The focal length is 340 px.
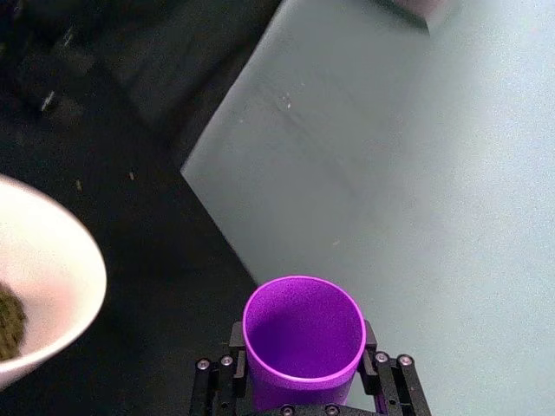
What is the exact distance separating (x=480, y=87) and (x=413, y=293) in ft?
1.314

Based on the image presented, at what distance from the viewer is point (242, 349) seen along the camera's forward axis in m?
0.141

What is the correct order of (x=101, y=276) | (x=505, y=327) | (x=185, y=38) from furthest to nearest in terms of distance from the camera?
(x=185, y=38) → (x=505, y=327) → (x=101, y=276)

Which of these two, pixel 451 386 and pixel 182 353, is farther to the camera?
pixel 451 386

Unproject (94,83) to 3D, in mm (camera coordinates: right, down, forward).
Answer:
(-329, -226, 612)

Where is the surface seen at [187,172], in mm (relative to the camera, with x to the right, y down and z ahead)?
(-257, -105, 983)

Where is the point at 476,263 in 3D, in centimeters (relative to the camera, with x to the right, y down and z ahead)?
(35.2, 9.6, 59.8)

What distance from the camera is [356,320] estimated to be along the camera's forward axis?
14.4cm

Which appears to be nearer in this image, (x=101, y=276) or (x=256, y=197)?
(x=101, y=276)

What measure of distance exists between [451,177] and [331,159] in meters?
0.243

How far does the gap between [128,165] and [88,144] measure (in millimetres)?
57

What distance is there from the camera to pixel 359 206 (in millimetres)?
715

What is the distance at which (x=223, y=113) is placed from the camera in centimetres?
93.0

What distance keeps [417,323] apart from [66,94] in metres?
0.717

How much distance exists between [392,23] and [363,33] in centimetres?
6.1

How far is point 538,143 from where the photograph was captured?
1.852 feet

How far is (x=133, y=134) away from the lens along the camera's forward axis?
1.854 ft

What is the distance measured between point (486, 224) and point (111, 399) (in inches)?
23.99

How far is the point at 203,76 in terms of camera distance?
84.1cm

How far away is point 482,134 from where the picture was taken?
608 mm

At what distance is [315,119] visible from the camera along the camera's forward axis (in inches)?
30.88

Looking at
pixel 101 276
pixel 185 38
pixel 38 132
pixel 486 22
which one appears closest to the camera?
pixel 101 276

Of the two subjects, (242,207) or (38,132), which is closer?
(38,132)
